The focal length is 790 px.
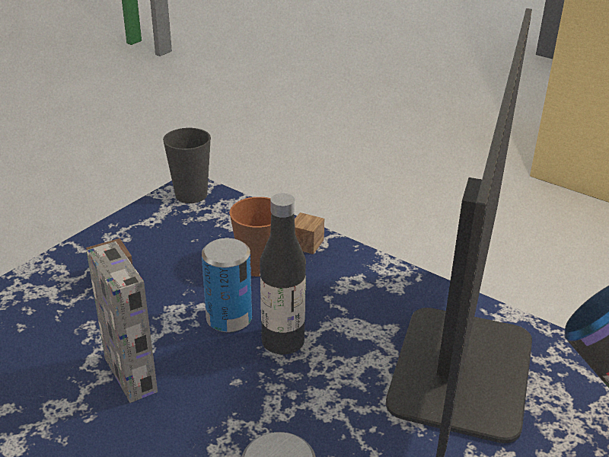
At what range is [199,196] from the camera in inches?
55.08

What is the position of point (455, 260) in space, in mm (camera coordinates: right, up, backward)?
(179, -38, -936)

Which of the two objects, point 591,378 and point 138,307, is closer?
point 138,307

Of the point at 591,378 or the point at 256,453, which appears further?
the point at 591,378

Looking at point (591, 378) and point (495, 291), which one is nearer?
point (591, 378)

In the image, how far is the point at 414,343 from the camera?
1.092 m

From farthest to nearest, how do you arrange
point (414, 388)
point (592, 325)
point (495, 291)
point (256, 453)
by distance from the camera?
point (495, 291)
point (414, 388)
point (256, 453)
point (592, 325)

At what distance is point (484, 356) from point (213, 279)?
0.381 m

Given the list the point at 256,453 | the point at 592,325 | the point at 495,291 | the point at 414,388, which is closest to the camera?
the point at 592,325

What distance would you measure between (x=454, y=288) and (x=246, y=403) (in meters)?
0.300

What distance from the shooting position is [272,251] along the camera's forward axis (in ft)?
3.293

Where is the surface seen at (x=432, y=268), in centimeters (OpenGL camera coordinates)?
(38.4, -12.0, -236.7)

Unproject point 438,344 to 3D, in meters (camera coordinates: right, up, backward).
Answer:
(0.184, -0.160, -1.090)

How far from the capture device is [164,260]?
1261 mm

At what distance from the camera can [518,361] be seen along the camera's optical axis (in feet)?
3.492

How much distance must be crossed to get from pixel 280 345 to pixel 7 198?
6.161 ft

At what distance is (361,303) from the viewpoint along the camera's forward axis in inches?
46.36

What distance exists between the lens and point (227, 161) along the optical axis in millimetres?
2892

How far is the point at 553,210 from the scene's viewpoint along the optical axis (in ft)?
8.678

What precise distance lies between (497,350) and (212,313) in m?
0.395

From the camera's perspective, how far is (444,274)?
2.343 metres

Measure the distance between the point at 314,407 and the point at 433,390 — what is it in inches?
6.12

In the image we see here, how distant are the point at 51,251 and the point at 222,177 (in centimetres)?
154.4
